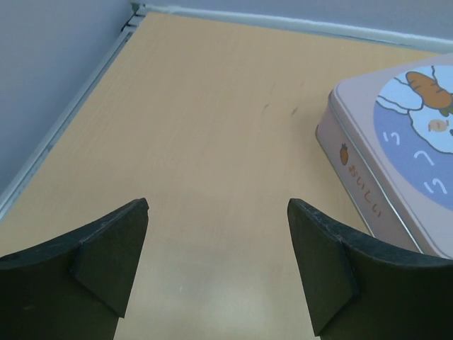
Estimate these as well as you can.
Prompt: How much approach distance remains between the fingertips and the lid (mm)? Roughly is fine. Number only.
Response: 108

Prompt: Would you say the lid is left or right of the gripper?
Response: right

